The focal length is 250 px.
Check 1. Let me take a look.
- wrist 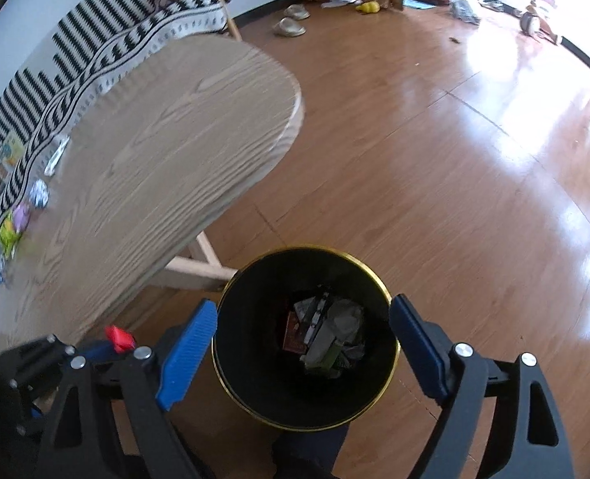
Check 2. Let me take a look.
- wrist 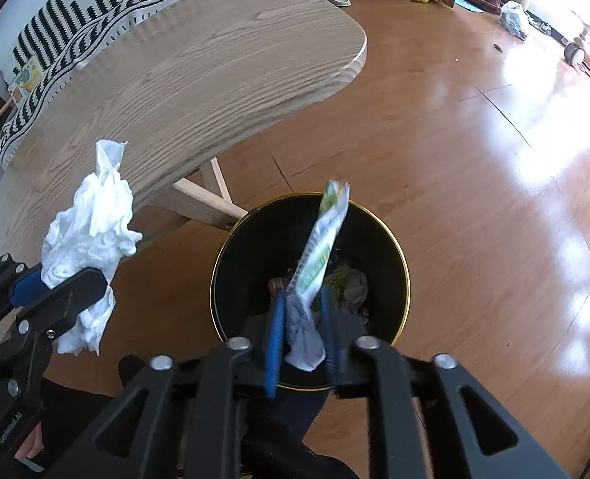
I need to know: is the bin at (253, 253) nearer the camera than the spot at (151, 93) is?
No.
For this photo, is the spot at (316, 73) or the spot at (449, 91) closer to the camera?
The spot at (316, 73).
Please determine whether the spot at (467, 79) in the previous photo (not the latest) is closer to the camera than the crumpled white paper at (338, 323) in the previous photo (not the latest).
No.
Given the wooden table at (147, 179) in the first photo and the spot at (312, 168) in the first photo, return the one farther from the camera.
The spot at (312, 168) in the first photo.
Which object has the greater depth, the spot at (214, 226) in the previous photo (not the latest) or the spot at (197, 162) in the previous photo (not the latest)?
The spot at (214, 226) in the previous photo (not the latest).
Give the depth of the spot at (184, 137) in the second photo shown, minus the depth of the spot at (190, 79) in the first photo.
-10.2 cm.
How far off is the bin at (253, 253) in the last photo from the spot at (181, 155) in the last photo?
26.7 cm.
